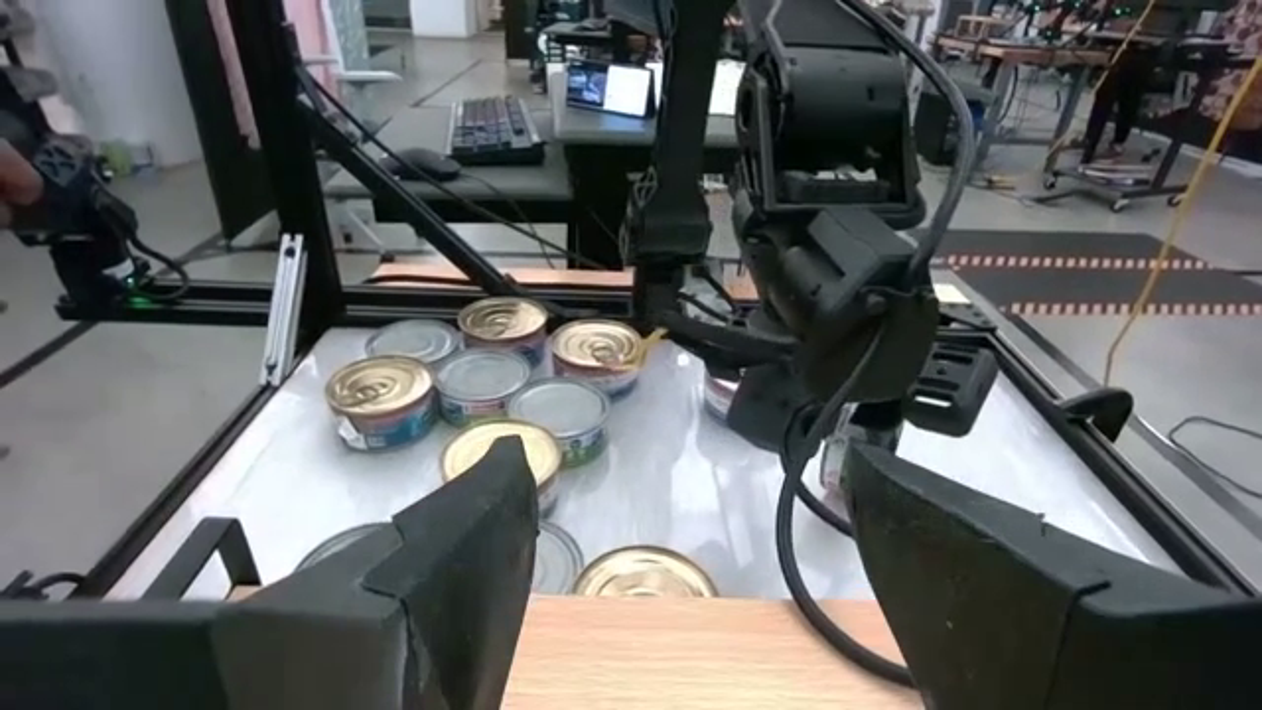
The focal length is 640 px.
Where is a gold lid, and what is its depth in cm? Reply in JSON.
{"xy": [379, 385], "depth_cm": 54.0}
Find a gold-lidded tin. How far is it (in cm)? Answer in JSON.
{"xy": [501, 322], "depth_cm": 64.7}
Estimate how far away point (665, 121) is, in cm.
55.5
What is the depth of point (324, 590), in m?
0.06
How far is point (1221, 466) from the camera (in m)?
2.01
